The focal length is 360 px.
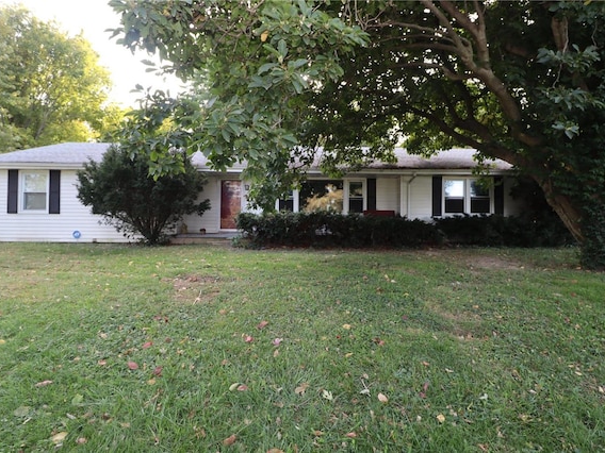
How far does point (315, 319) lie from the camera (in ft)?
13.9

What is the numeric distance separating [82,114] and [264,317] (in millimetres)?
26782

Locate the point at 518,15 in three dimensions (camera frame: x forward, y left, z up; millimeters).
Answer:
(6591, -4048, 3961)

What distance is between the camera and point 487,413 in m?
2.66

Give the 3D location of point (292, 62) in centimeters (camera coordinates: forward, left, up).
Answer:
(302, 8, 138)

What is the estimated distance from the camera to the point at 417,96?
7.12m

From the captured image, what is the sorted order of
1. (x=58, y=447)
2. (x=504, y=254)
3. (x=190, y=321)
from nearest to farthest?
(x=58, y=447) → (x=190, y=321) → (x=504, y=254)

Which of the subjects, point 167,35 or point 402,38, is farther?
point 402,38

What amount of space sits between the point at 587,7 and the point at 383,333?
18.0 feet

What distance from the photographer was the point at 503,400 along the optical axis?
279 cm

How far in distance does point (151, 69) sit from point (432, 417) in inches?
164

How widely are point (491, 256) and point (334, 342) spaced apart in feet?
22.0

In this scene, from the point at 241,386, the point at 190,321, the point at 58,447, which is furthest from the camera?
the point at 190,321

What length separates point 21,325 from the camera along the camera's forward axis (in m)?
4.09

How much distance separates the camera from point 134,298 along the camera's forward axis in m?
5.02

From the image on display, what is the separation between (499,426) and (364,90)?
22.2ft

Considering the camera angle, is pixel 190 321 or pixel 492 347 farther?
pixel 190 321

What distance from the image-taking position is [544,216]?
11.5m

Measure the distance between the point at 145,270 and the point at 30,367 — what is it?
3.60 metres

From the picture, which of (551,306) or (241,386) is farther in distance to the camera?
(551,306)

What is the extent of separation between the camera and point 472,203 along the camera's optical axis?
1304 centimetres

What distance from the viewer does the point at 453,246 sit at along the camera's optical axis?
11.2 m

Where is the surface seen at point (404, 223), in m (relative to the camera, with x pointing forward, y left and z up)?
(10.84, -3.11, 0.08)
